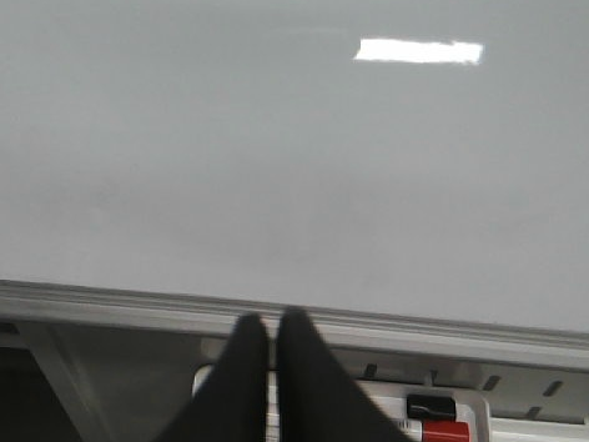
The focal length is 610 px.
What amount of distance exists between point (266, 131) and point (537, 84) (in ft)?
0.39

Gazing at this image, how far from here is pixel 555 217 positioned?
0.28 meters

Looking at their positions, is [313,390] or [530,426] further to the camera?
[530,426]

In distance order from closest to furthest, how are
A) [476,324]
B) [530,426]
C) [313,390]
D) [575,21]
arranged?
[313,390], [575,21], [476,324], [530,426]

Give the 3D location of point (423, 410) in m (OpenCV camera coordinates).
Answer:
(0.087, 0.127, 0.423)

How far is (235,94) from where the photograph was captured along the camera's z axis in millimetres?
269

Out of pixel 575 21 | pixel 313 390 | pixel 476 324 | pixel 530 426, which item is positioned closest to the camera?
pixel 313 390

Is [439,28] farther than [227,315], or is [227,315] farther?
[227,315]

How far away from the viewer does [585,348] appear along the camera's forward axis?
0.30 meters

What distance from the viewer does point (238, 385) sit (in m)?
0.09

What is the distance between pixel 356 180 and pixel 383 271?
46mm

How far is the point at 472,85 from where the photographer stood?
10.37 inches

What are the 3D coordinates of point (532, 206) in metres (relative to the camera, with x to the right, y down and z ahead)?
(0.106, -0.007, 0.278)

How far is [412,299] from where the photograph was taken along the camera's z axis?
11.59 inches

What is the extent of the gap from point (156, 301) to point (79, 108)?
99 millimetres

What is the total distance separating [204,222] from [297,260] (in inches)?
1.88

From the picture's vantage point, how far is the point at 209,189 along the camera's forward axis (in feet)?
0.93

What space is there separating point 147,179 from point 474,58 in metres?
0.15

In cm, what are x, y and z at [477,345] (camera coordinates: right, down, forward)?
(8.6, 5.9, 29.8)

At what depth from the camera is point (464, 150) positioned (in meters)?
0.27

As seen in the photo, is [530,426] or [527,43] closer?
[527,43]

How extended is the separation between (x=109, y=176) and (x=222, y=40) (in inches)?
3.26

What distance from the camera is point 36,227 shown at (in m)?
0.29
